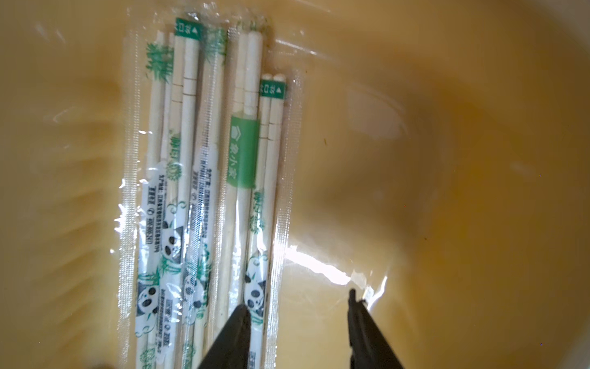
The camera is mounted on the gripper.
Relative to the camera, the spot at pixel (259, 8) sits at a depth of 10.0 cm.
From the viewpoint of this photo, the spot at pixel (439, 130) is 10.5 cm away.
The spot at pixel (223, 0) appears at a camera distance of 10.0 cm.
Along the camera's viewing axis, the spot at pixel (308, 198) is 12.0 cm out.
Measured from the camera, the farther of the spot at pixel (393, 181) and the spot at pixel (246, 350) is the spot at pixel (393, 181).
